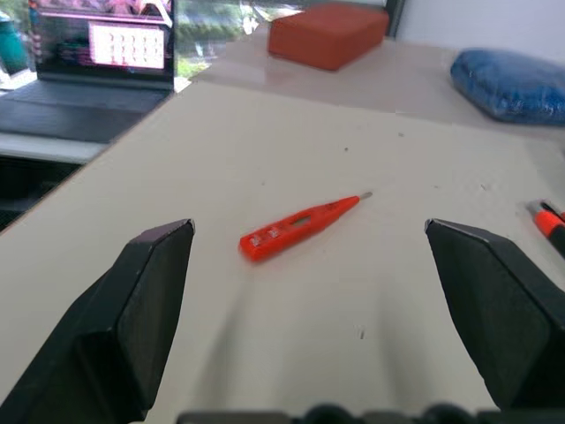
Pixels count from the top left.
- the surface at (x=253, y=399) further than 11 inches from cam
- No
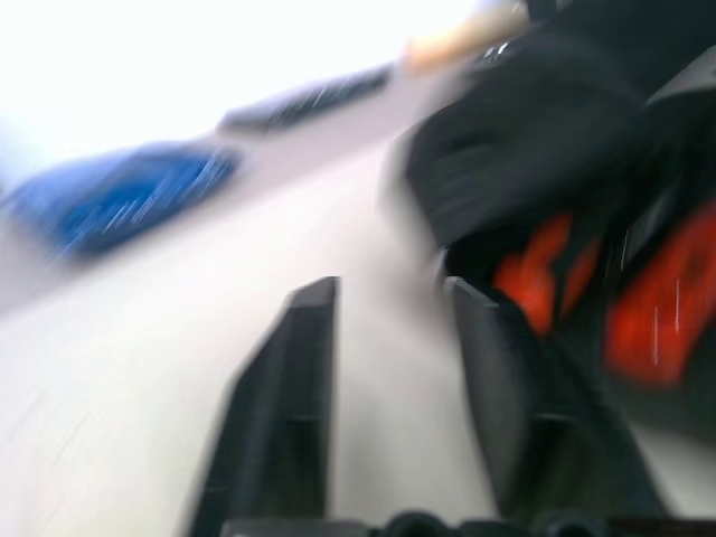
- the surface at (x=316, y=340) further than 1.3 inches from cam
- Yes
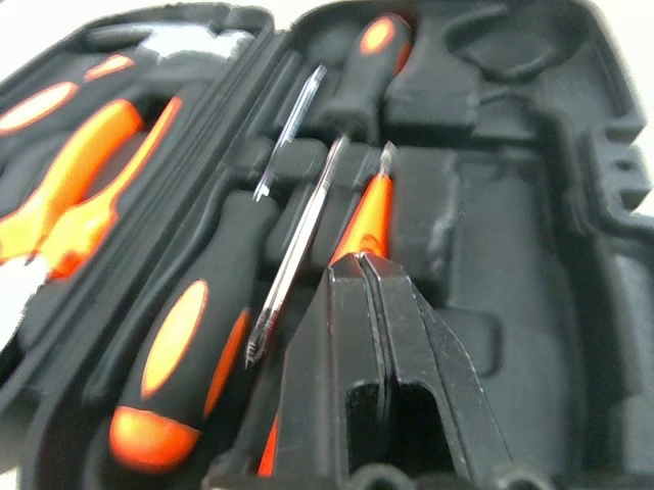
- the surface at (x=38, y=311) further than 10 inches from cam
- No
